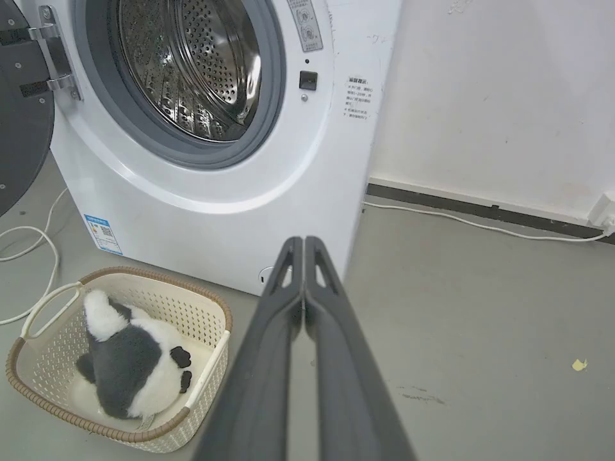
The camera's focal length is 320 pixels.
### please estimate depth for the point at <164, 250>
672 millimetres.

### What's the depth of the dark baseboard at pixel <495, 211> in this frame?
979 millimetres.

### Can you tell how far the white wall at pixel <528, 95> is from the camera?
774 millimetres.

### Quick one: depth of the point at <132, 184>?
573 millimetres.

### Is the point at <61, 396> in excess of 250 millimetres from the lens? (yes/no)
Yes.

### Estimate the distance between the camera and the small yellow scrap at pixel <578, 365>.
638 millimetres.

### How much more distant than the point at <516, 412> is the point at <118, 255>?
217 millimetres.

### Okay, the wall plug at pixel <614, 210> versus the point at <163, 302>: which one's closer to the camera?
The point at <163, 302>.

